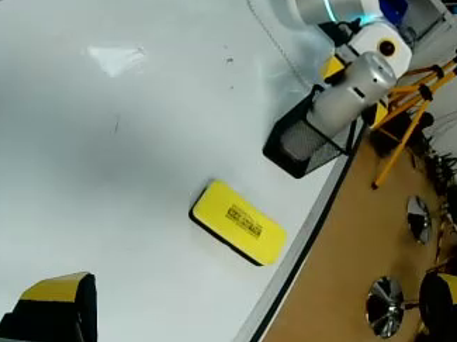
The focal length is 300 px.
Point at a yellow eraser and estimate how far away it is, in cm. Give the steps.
Position in the image: (220, 211)
Opposite edges: (200, 195), (280, 254)
Span in pixels = sqrt((280 - 200)^2 + (254 - 195)^2) = 99 px
Physical span ≈ 11.2 cm
Distance from the camera = focal length * physical span / span in pixels = 300 * 11.2 / 99 = 33.9 cm
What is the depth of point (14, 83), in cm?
25.6
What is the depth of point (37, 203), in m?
0.231
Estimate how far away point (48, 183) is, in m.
0.245
